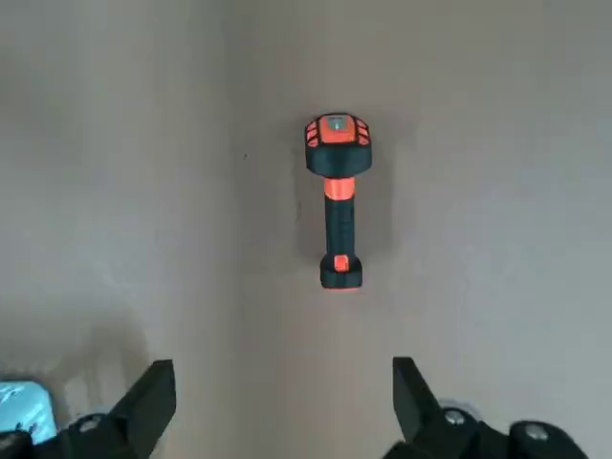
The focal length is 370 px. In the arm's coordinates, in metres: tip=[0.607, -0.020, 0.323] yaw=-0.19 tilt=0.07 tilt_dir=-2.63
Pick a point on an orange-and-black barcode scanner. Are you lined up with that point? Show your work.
Orange-and-black barcode scanner: at (338, 142)
Spot straight below the gripper: (313, 235)
Gap right in the image ≈ 0.028 m
Gap up in the image ≈ 0.106 m
Image right, in the arm's axes = (cos(yaw), sin(yaw)) = (cos(-0.19), sin(-0.19)) = (0.982, -0.189)
Image up, in the arm's axes = (-sin(yaw), cos(yaw)) = (0.189, 0.982)
Move = gap right × image right + gap up × image up = 0.028 × (0.982, -0.189) + 0.106 × (0.189, 0.982) = (0.048, 0.099) m
Target = tip + move = (0.607, -0.020) + (0.048, 0.099) = (0.655, 0.079) m
Distance to move = √(0.048² + 0.099²) = 0.110 m
Lined up (within 0.02 m)? 0.110 ≥ 0.02, so no
